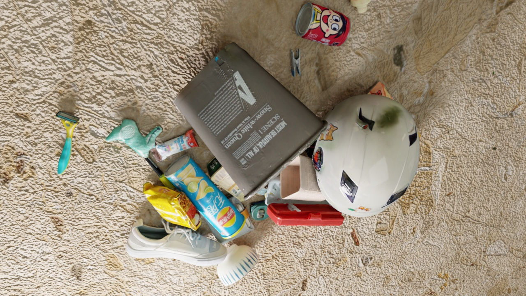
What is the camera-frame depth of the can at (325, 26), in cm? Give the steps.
Edges: (297, 16), (348, 34)
True size across the view ≈ 10.8 cm
Size in pixels = √((348 − 297)² + (34 − 16)²) = 54 px
Focal length ≈ 380 px
Depth = focal length × true size / size in pixels = 380 × 10.8 / 54 = 76.0 cm
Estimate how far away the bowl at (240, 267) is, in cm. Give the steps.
Edges: (220, 280), (252, 248)
True size across the view ≈ 11.8 cm
Size in pixels = √((252 − 220)² + (280 − 248)²) = 45 px
Depth = focal length × true size / size in pixels = 380 × 11.8 / 45 = 99.6 cm
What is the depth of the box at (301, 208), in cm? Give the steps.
Edges: (267, 187), (341, 224)
True size across the view ≈ 20.7 cm
Size in pixels = √((341 − 267)² + (224 − 187)²) = 83 px
Depth = focal length × true size / size in pixels = 380 × 20.7 / 83 = 94.8 cm
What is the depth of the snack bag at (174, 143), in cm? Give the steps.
Edges: (152, 154), (195, 137)
True size across the view ≈ 9.8 cm
Size in pixels = √((195 − 152)² + (154 − 137)²) = 46 px
Depth = focal length × true size / size in pixels = 380 × 9.8 / 46 = 81.0 cm
